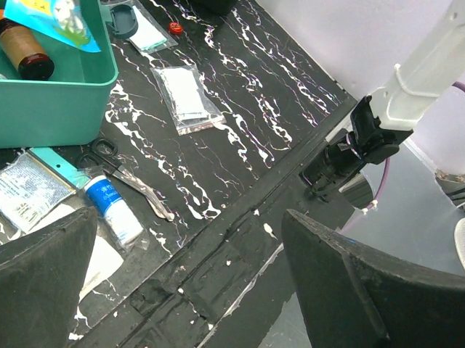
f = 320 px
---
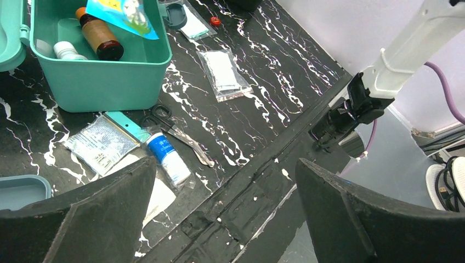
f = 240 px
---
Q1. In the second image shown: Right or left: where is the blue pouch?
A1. left

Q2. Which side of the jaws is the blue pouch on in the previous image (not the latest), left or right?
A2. left

